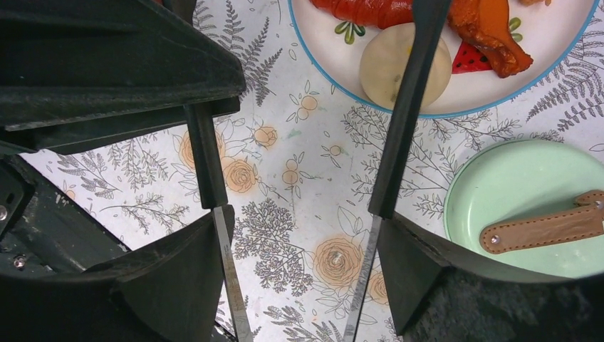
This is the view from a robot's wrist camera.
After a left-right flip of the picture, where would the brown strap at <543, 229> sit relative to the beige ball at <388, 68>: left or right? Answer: left
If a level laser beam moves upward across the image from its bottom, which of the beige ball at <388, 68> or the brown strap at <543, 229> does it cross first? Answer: the brown strap
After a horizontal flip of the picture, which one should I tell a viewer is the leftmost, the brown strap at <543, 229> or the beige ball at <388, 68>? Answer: the brown strap
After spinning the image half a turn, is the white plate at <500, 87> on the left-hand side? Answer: yes
